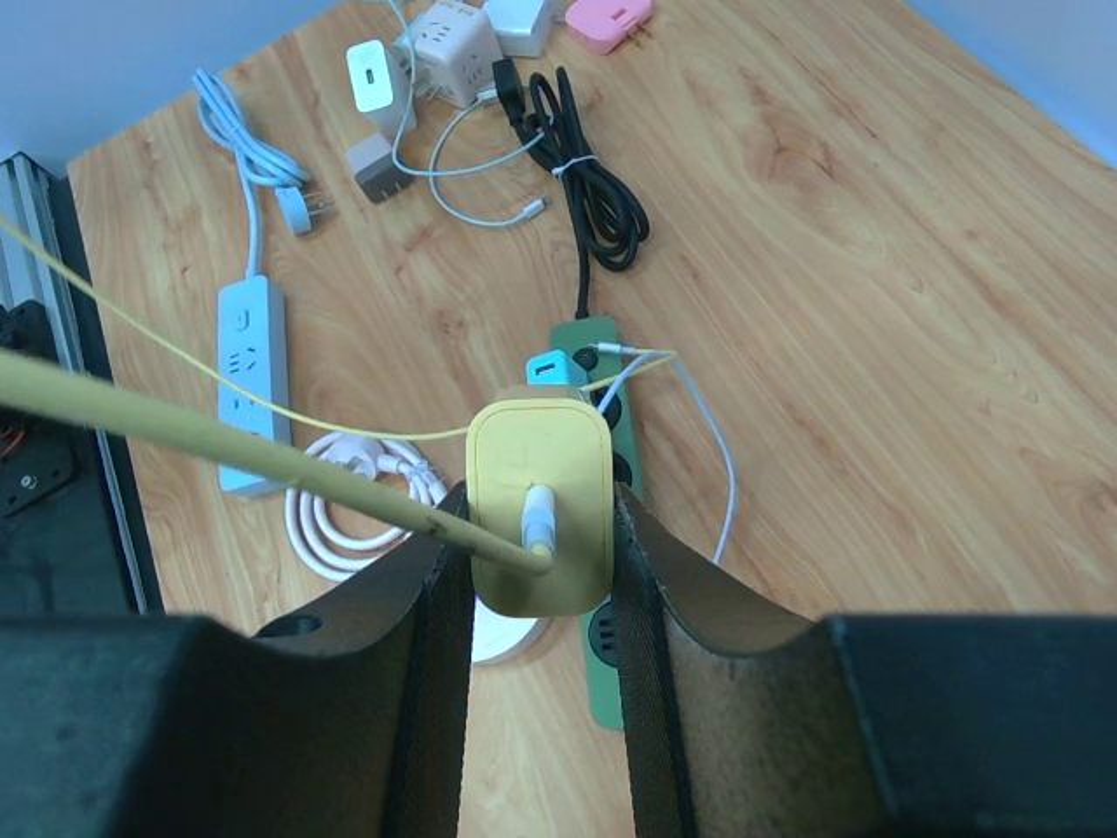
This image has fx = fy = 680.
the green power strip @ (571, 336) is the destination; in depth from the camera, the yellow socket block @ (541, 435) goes farther
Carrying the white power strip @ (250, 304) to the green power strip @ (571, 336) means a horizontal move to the right in the frame.
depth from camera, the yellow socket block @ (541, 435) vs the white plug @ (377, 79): closer
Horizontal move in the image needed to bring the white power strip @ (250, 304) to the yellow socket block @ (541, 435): right.
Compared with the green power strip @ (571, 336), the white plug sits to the left in the photo.
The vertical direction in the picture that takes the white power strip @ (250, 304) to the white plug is up.
